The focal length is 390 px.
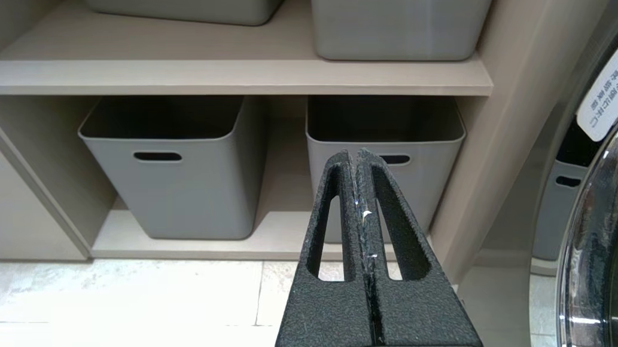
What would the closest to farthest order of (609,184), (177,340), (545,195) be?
1. (609,184)
2. (545,195)
3. (177,340)

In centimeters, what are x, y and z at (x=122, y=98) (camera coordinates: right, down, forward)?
(-35.4, -14.2, 74.6)

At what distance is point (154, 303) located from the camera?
2.573 feet

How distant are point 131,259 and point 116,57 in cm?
45.9

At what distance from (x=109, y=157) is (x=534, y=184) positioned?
629mm

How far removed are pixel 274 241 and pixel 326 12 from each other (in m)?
0.502

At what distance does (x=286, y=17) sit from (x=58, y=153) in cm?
48.0

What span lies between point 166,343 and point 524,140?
698 millimetres

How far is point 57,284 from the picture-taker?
816 mm

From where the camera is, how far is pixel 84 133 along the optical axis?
636 millimetres

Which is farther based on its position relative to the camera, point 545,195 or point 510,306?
point 510,306

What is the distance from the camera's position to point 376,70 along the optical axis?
1.800 ft

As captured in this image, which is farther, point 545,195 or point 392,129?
point 392,129

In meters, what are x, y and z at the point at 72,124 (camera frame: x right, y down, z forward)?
(-0.455, -0.094, 0.755)

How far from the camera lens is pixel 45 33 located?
0.641 metres

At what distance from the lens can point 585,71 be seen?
13.41 inches

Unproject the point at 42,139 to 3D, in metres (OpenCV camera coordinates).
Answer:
(-0.459, -0.059, 0.676)

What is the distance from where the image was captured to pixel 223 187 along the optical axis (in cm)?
70.3

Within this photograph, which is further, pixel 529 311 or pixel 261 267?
pixel 261 267

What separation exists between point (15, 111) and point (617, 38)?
77.5cm

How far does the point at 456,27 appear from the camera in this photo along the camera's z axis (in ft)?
1.683

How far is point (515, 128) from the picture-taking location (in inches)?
19.85

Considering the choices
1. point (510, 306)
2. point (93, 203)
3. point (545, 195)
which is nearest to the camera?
point (545, 195)
